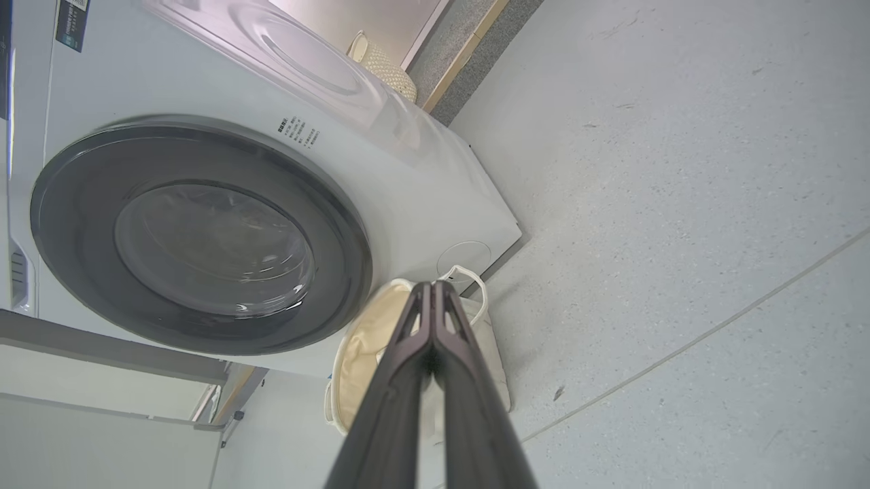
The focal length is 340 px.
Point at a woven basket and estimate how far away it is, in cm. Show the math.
Position in the image: (385, 65)
Endpoints: (353, 41), (414, 100)
Apparent size = √((414 - 353)² + (100 - 41)²) = 85 px
Physical size ≈ 25.1 cm
Depth = focal length · physical size / apparent size = 340 · 25.1 / 85 = 100.4 cm
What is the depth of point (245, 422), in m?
1.864
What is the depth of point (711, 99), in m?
0.479
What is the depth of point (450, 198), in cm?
55.9
